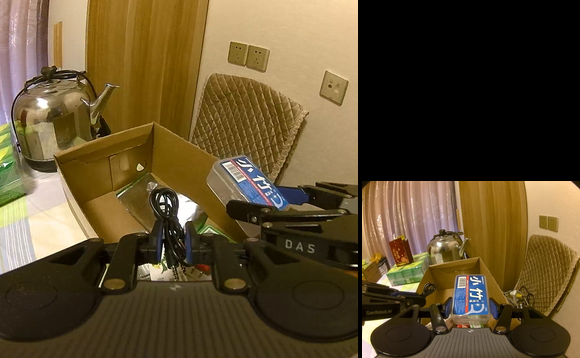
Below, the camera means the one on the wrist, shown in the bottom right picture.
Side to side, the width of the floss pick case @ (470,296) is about 4.9 cm.
